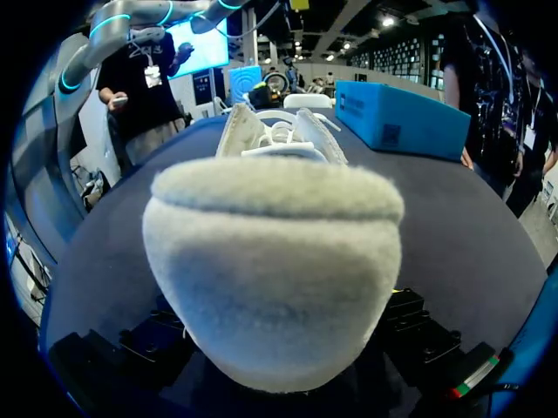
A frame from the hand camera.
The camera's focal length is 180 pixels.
Distance of the point at (410, 260) from the lens in centimeters?
Around 14.1 cm
Looking at this photo, what's the depth of the point at (326, 58) in centimeters?
Around 421.0 cm
Does the point at (416, 193) fall at a range of less than 48 cm from the camera? Write 1 for yes and 0 for no.
1
Can you tell how far the point at (289, 101) is from the camera in centimeters?
Around 139.3 cm
I need the actual distance from the point at (289, 101) to the point at (326, 58), not the on-screen one. Report lengths in centimeters.
Around 499.7 cm
Give the 3D distance separating the point at (410, 260) and the point at (418, 109). Report lengths in centimeters.
Around 31.9 cm
Say the depth of the point at (418, 109). Report lengths in centimeters.
Around 26.1 cm
Judging by depth only, is the point at (435, 156) nearer to the viewer than the point at (434, 294)? Write 1 for yes and 0 for no.
0
